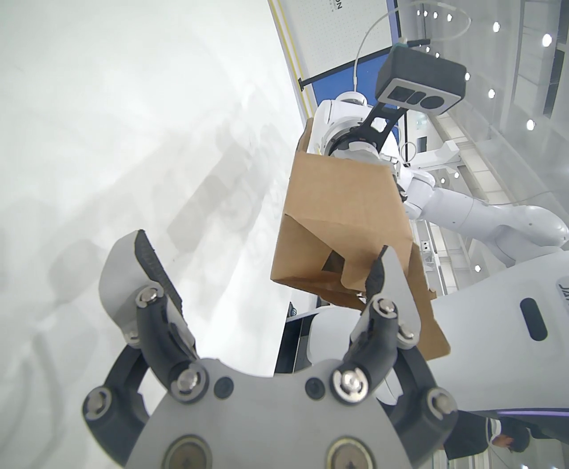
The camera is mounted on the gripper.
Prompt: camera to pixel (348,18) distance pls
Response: 2038 mm

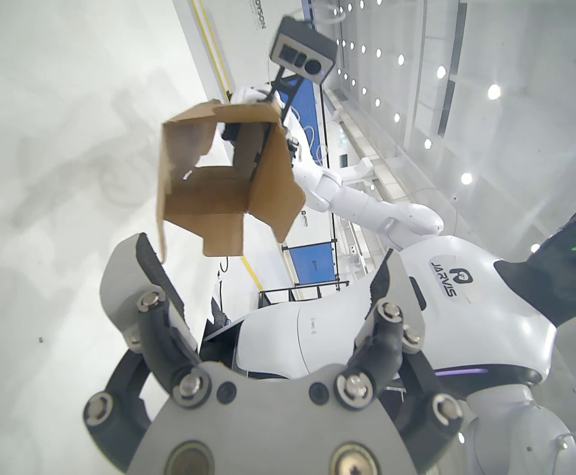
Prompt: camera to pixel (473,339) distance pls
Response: 314 mm

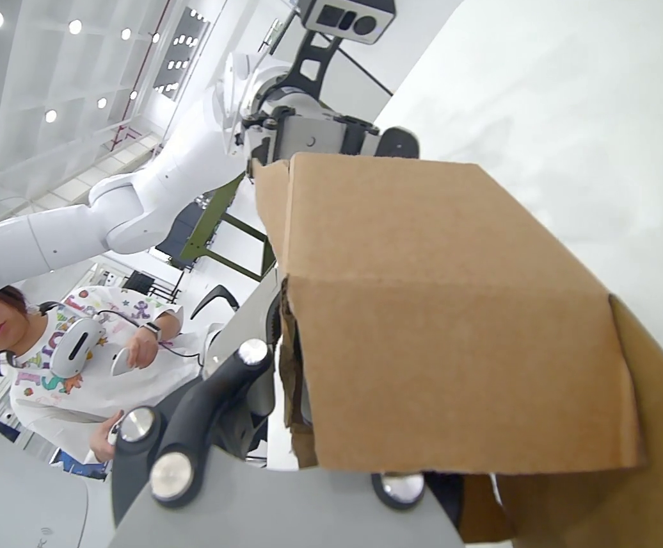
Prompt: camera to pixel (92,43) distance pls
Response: 4074 mm

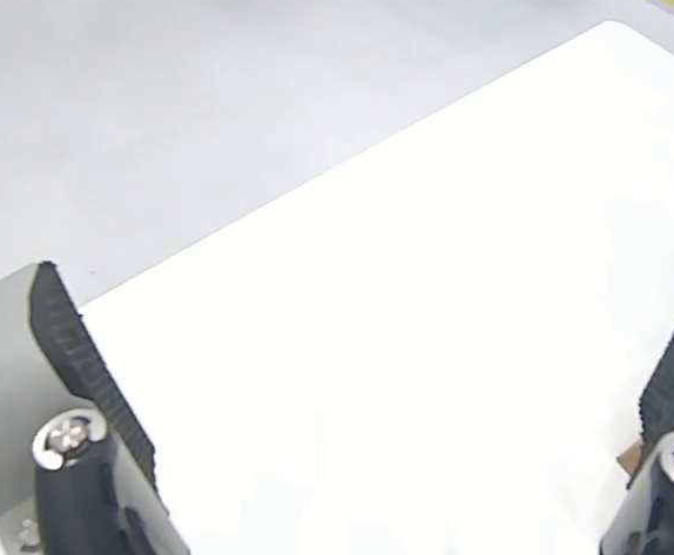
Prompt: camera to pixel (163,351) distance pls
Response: 299 mm

